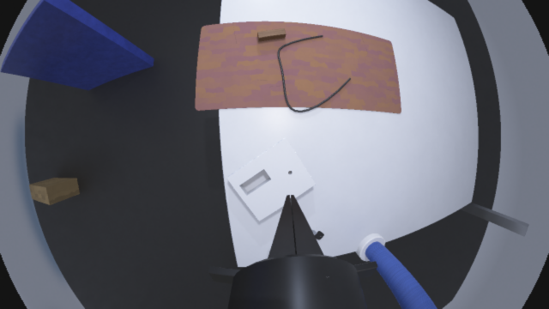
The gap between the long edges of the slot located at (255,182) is 2.7 cm.
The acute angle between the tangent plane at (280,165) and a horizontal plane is 0°.
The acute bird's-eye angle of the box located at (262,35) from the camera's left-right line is 12°.
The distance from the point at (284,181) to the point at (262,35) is 33.1 cm.
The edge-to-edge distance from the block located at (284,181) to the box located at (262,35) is 23.7 cm.
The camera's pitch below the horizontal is 83°.
